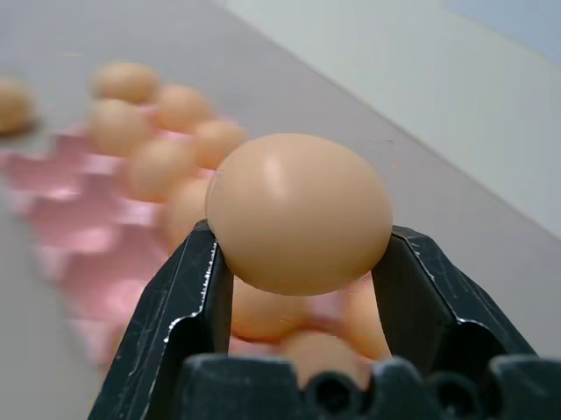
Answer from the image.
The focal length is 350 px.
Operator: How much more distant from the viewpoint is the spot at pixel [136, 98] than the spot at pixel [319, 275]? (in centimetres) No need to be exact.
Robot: 19
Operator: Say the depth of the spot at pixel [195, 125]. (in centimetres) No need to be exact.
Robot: 24
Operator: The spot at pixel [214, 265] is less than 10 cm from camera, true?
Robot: yes
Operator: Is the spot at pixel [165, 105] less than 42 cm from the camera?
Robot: yes
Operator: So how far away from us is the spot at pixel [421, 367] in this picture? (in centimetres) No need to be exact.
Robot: 7
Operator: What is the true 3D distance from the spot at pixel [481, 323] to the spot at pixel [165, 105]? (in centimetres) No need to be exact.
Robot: 23
